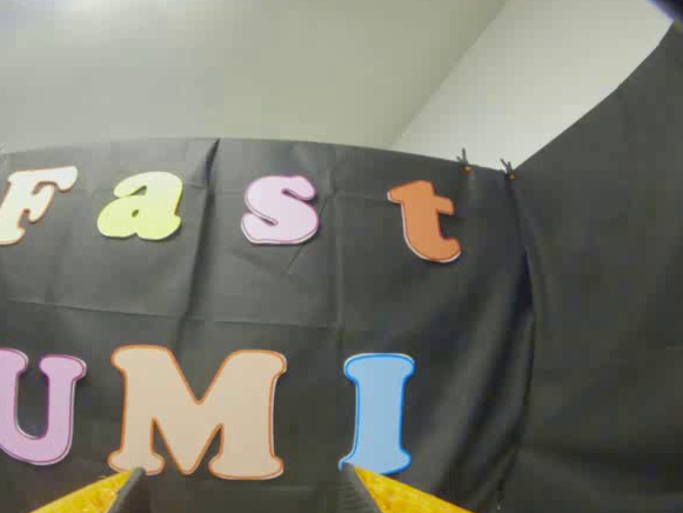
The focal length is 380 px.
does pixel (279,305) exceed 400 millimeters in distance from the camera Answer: Yes.
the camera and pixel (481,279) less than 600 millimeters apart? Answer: No.
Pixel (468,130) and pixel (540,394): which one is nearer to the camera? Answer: pixel (540,394)
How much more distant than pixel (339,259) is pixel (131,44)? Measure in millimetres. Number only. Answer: 590
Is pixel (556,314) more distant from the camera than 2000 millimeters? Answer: No.
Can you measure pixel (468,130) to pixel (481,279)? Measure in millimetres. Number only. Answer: 999
